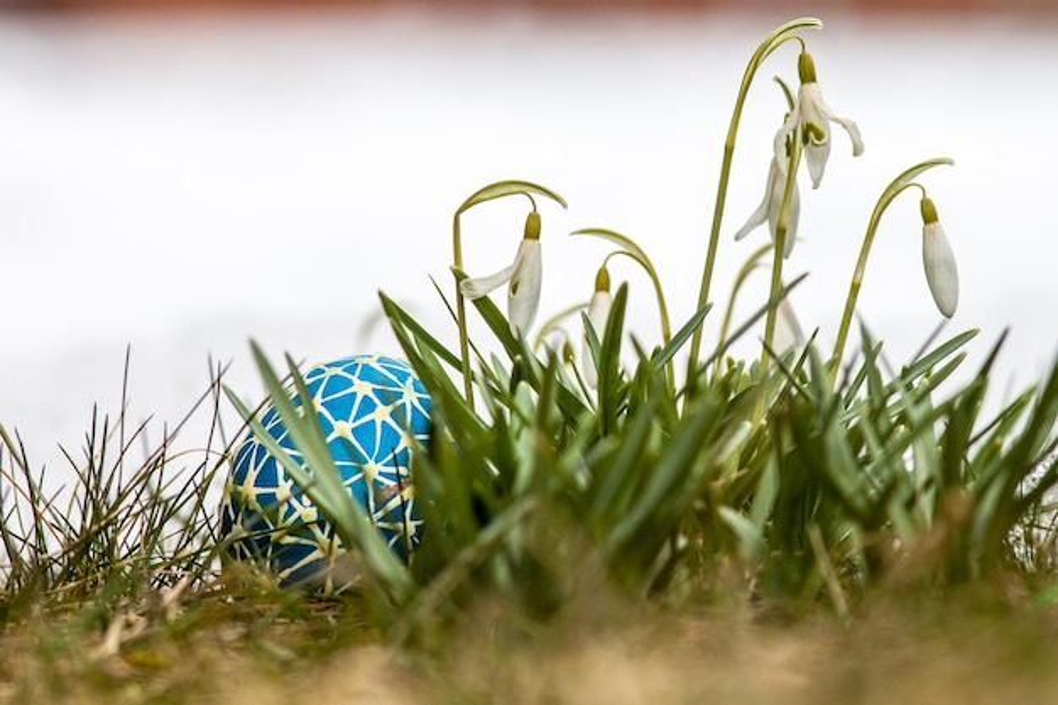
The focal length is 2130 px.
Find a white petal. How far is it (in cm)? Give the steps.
Position in the image: (778, 203)
Edges: (773, 159), (788, 256)
Apparent span = sqrt((788 - 773)**2 + (256 - 159)**2) = 98 px
Real span ~ 2.2 cm
Depth = focal length * real span / apparent span = 2130 * 2.2 / 98 = 47.8 cm
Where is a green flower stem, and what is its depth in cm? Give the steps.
Position in the image: (725, 166)
Edges: (688, 386), (779, 27)
Apparent span = sqrt((779 - 688)**2 + (386 - 27)**2) = 370 px
Real span ~ 8.3 cm
Depth = focal length * real span / apparent span = 2130 * 8.3 / 370 = 47.8 cm
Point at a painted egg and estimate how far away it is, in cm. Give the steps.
Position in the image: (362, 462)
Edges: (262, 563), (411, 369)
Apparent span = sqrt((411 - 262)**2 + (563 - 369)**2) = 245 px
Real span ~ 5.4 cm
Depth = focal length * real span / apparent span = 2130 * 5.4 / 245 = 46.9 cm
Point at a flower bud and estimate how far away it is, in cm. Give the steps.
Position in the image: (938, 261)
Edges: (925, 196), (950, 316)
Apparent span = sqrt((950 - 925)**2 + (316 - 196)**2) = 123 px
Real span ~ 2.7 cm
Depth = focal length * real span / apparent span = 2130 * 2.7 / 123 = 46.8 cm
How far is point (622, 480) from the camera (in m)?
0.41
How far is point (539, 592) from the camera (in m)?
0.40
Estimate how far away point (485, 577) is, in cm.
40.8
